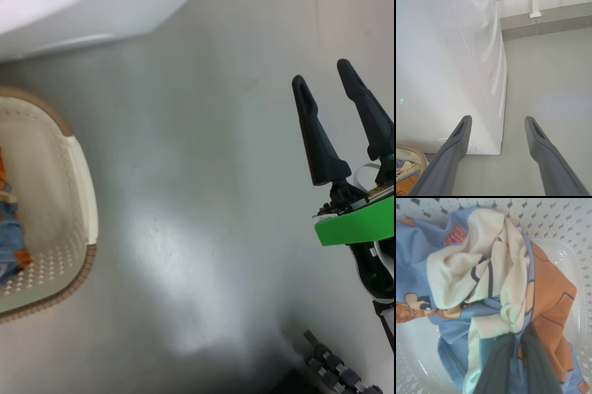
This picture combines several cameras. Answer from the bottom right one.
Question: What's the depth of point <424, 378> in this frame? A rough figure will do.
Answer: 17 centimetres

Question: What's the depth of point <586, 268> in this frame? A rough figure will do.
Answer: 13 centimetres

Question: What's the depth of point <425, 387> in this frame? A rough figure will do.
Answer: 17 centimetres

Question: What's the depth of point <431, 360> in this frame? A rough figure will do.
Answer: 17 centimetres

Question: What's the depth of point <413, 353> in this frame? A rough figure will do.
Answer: 17 centimetres

